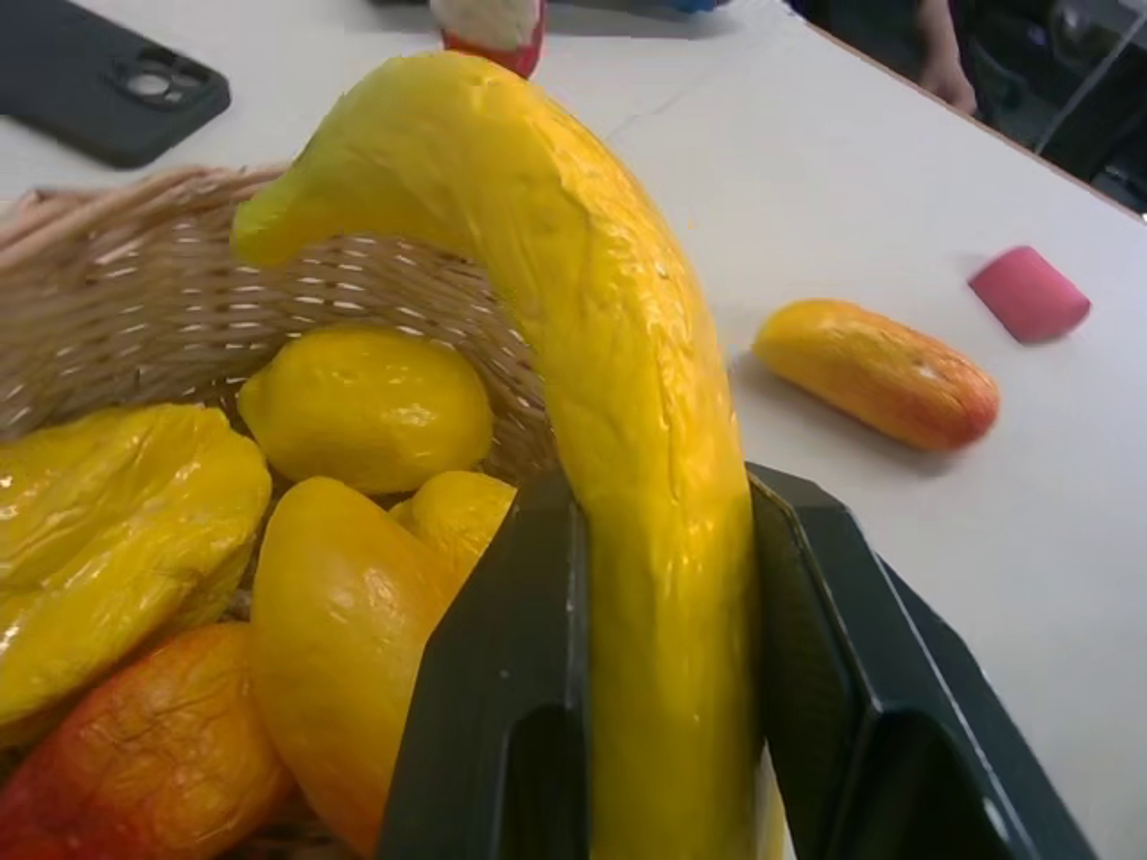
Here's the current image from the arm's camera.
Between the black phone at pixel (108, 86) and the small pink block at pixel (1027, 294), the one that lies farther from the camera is the small pink block.
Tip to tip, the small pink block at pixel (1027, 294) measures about 6.2 cm.
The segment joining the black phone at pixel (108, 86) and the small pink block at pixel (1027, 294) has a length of 52.9 cm.
